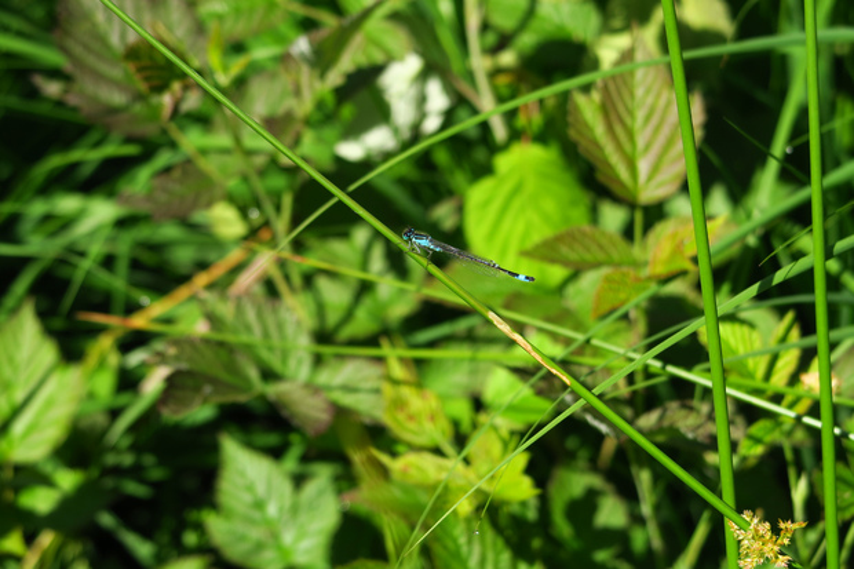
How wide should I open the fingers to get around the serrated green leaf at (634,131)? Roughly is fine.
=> approx. 4 centimetres
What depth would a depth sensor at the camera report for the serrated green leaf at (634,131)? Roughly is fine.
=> approx. 33 centimetres
